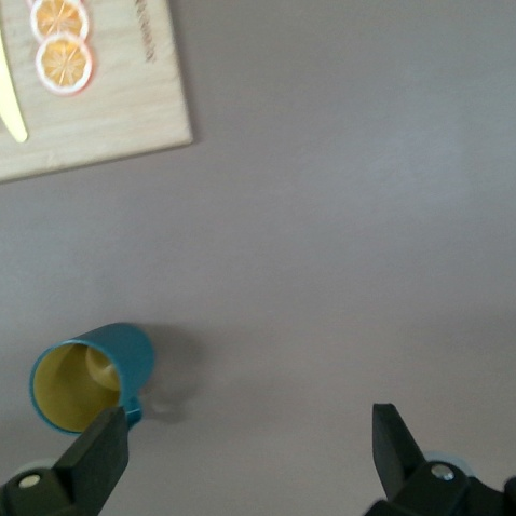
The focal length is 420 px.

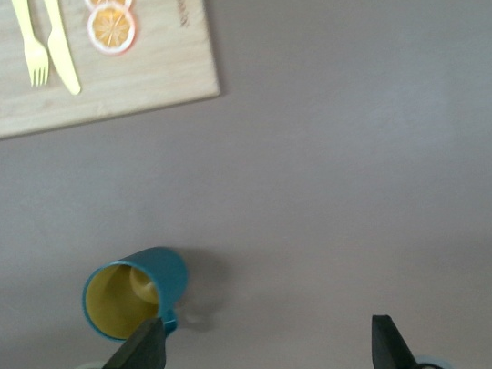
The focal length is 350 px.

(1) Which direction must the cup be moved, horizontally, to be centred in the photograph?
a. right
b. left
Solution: a
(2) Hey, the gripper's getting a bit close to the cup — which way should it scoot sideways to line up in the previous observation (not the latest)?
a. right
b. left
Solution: b
